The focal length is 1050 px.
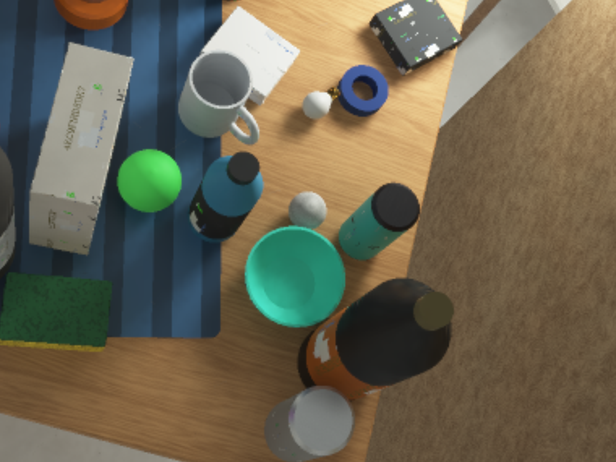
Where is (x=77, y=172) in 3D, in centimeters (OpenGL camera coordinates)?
(-20.6, 5.3, -95.2)

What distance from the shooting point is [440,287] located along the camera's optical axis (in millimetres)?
1476

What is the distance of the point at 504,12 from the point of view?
241.1 cm

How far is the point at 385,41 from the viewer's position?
126.6 centimetres

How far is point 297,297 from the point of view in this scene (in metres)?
1.163

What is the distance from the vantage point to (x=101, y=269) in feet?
3.678

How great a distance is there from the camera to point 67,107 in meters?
0.965

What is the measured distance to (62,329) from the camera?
1057mm

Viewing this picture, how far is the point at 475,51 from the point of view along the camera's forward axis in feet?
7.754

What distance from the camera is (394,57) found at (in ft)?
4.152
